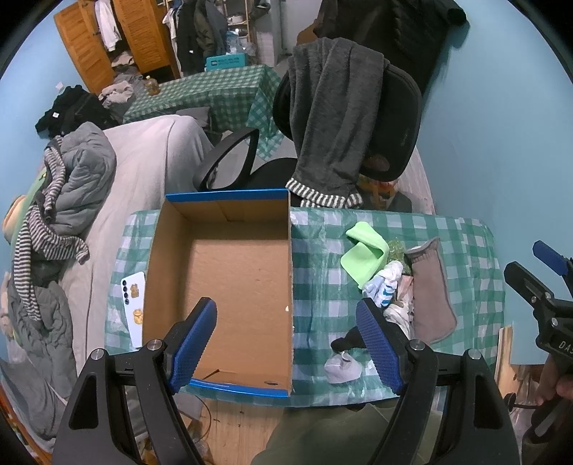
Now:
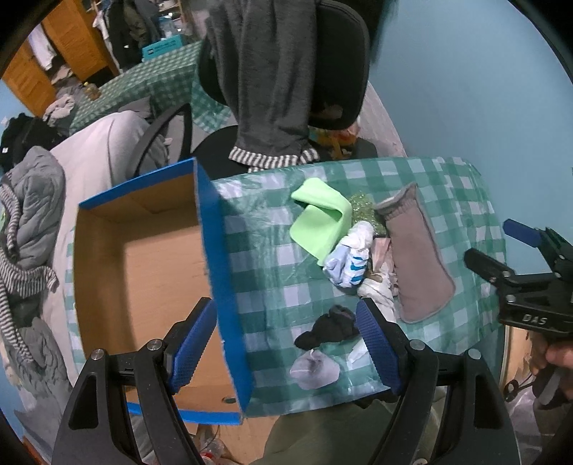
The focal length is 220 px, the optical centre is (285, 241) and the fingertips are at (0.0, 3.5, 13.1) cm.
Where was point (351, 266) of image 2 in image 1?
[383, 292]
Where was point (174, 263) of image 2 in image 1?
[240, 267]
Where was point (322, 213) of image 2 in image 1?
[367, 250]
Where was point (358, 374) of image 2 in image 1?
[372, 380]
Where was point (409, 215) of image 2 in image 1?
[430, 262]
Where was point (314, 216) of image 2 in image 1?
[360, 251]
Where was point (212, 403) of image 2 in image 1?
[258, 383]
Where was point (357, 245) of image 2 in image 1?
[390, 277]
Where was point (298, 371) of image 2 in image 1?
[331, 365]
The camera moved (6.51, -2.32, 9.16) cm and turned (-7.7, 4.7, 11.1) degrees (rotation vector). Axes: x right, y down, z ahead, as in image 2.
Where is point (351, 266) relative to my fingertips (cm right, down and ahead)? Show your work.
In image 1: (383, 292)
Lens distortion: too large to triangulate
Depth by eye ≈ 26.9 cm
Right of the camera ≈ 8.4 cm
Down from the camera ≈ 3.3 cm
From the fingertips = (right, down, depth) − fingertips = (8.4, 3.3, 26.9) − (0.0, 3.5, 13.1) = (8.4, -0.2, 13.8) cm
Would the fingertips close on that exact spot? no
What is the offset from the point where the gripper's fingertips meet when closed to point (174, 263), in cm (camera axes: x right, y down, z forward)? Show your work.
In image 1: (240, 267)
Lens distortion: too large to triangulate
Depth by eye ≈ 31.4 cm
Right of the camera ≈ -17.4 cm
Down from the camera ≈ 3.6 cm
From the fingertips = (right, down, depth) − fingertips = (-17.4, 3.6, 31.4) − (0.0, 3.5, 13.1) = (-17.4, 0.1, 18.3) cm
Would the fingertips close on that exact spot? no
